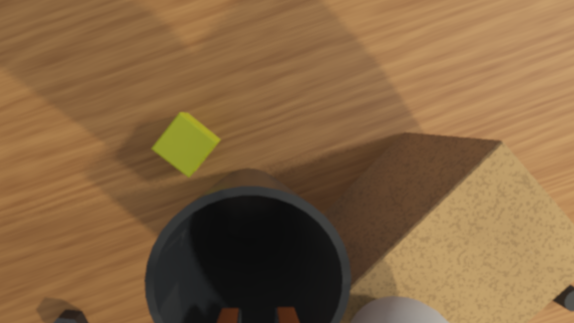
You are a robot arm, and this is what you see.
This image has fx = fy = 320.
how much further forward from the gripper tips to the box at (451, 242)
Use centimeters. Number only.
1.6

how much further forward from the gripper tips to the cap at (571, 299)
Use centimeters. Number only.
9.4

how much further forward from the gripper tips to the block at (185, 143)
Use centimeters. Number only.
7.0

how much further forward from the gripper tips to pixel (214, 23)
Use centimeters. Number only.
9.5

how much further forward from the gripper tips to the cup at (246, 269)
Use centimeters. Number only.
5.6

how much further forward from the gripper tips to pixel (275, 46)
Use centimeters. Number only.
9.6

